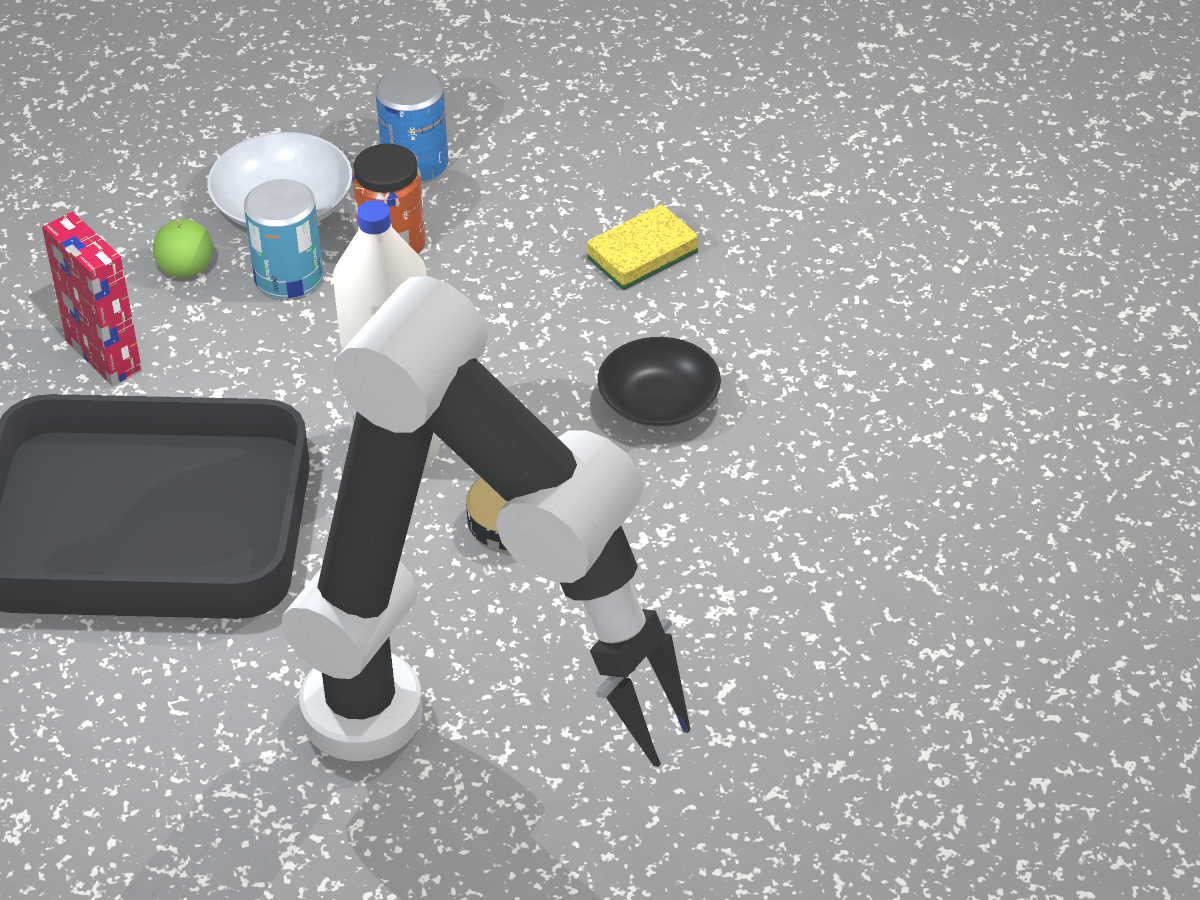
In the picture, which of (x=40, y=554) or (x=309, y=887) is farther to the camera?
(x=40, y=554)

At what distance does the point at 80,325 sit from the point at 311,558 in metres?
0.38

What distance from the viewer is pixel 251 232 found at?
2.88 m

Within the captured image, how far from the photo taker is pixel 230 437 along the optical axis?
2789mm

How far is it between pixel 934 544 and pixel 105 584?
79.2 centimetres

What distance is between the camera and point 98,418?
278.0cm

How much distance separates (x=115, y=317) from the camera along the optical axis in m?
2.79

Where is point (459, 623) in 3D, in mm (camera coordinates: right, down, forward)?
(-133, 164, 2618)

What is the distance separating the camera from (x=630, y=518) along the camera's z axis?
106.64 inches

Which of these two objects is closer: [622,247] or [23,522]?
[23,522]

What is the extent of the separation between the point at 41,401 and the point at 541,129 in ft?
2.25

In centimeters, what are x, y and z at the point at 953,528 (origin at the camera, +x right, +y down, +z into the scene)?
(34.4, 7.6, 269.3)

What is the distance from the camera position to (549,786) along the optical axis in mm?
2483

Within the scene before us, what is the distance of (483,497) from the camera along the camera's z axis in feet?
8.80

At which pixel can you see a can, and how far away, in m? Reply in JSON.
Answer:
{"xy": [414, 117], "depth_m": 2.992}

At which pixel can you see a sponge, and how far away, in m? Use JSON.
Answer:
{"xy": [642, 246], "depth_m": 2.946}

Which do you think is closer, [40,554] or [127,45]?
[40,554]

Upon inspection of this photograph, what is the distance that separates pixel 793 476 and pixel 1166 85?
0.76 m

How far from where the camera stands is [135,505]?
2.73 metres
